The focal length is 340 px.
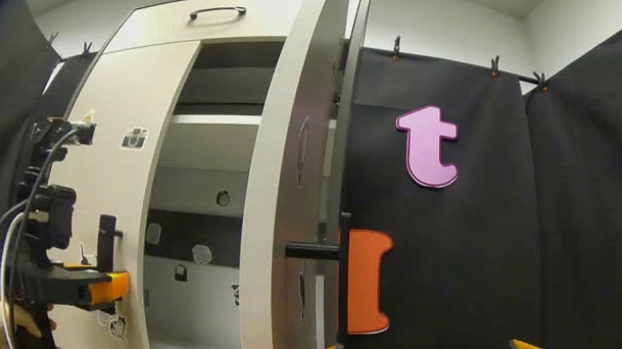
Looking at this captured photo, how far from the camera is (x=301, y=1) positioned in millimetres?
560

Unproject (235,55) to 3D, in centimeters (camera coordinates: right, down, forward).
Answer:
(-15.4, -24.3, 56.2)

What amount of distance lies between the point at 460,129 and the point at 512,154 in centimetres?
20.7

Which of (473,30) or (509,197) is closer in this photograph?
(509,197)

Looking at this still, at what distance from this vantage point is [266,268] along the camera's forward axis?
0.121m

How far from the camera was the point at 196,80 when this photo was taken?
64.7 centimetres

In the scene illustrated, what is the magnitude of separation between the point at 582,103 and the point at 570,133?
0.125 m

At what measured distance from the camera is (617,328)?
1.415 ft

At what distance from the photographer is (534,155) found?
0.931 m

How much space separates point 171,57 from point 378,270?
79.4 cm

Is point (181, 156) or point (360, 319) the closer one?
point (181, 156)

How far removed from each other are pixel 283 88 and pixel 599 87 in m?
0.999

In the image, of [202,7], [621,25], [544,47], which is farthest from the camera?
[544,47]

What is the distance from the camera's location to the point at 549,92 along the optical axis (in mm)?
938

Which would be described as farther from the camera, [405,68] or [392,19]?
[392,19]

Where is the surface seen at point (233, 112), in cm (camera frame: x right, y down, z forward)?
(-18.6, -15.9, 73.7)

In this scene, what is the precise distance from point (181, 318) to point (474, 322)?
30.82 inches

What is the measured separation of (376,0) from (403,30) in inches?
13.53

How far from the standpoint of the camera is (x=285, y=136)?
13.9 centimetres

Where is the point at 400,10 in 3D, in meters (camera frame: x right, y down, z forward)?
(0.463, -1.167, 1.757)

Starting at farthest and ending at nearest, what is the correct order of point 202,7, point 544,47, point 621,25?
point 544,47
point 621,25
point 202,7

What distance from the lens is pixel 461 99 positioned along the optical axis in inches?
41.50

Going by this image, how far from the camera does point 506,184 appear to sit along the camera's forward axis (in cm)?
90.6
